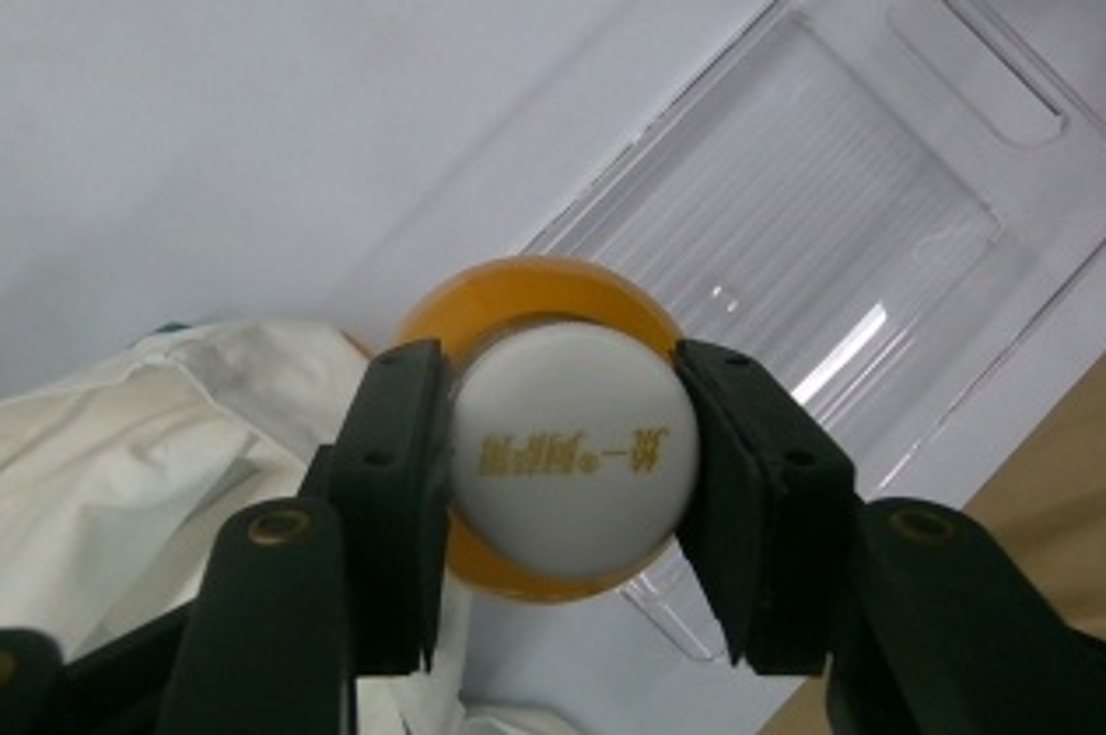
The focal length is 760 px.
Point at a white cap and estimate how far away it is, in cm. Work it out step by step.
Position in the image: (575, 425)
Endpoints: (574, 323), (574, 579)
Size in pixels = 579 - 323 = 256 px
Physical size ≈ 3.1 cm
Depth = focal length · physical size / size in pixels = 760 · 3.1 / 256 = 9.2 cm
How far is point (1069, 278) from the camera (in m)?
0.365
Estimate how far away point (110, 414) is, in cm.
29.2
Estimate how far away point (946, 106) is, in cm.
36.4
